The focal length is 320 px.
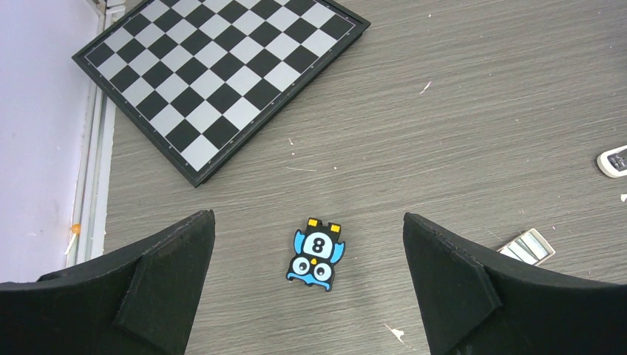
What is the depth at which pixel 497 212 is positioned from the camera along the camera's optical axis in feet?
1.123

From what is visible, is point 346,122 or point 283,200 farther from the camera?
point 346,122

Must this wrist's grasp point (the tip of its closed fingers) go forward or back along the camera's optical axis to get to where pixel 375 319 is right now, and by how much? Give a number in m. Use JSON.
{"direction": "forward", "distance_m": 0.170}

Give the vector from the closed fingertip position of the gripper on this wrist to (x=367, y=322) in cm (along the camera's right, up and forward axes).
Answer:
(5.7, -12.6, 17.0)

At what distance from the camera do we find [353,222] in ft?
1.171

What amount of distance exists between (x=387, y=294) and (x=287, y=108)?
255mm

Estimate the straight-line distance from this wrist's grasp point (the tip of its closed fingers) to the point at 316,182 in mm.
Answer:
229

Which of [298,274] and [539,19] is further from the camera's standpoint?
[539,19]

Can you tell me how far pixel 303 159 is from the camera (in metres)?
0.390

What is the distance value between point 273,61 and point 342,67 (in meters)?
0.093

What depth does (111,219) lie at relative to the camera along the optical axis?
0.391 m

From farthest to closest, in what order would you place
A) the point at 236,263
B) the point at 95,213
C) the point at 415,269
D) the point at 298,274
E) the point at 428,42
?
the point at 428,42
the point at 95,213
the point at 236,263
the point at 298,274
the point at 415,269

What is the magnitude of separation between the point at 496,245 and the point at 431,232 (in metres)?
0.267

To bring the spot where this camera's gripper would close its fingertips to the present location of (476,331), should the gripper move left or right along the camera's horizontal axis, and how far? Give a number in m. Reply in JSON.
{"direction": "right", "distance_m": 0.045}

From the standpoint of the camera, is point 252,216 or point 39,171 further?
point 39,171

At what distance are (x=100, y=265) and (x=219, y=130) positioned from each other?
32.8 centimetres

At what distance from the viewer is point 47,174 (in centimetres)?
41.8

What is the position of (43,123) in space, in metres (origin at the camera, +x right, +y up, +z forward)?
(-0.357, 0.075, 0.417)

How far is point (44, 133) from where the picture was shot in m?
0.418

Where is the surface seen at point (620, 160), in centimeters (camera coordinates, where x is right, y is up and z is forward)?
(33.5, 2.1, 34.4)

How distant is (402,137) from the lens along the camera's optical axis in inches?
15.20

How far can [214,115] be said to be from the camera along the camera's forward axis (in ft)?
1.319

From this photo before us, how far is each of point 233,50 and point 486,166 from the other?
14.01 inches

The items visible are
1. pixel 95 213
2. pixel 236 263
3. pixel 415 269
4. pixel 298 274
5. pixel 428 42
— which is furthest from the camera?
pixel 428 42

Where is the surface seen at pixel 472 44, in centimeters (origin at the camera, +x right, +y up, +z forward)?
(21.3, 18.0, 42.3)

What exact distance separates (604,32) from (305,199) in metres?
0.437

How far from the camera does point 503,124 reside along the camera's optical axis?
1.239ft
